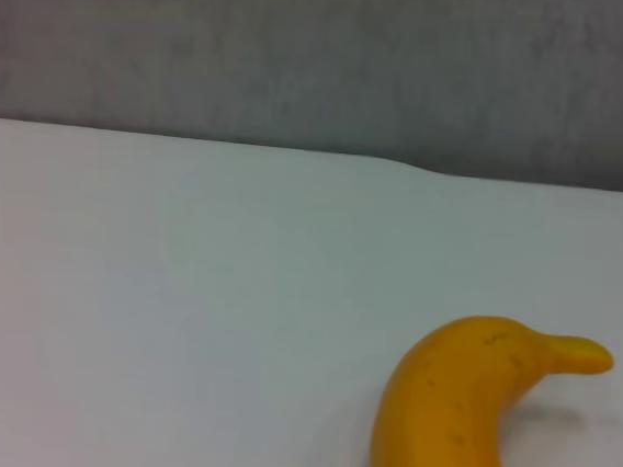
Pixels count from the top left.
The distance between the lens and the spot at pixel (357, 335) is 0.313 m.
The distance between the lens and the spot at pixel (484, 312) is 0.344 m.
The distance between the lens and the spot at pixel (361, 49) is 0.491 m.
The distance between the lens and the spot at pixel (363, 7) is 0.477 m.
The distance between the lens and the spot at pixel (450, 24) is 0.485 m.
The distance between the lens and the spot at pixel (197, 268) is 0.353 m.
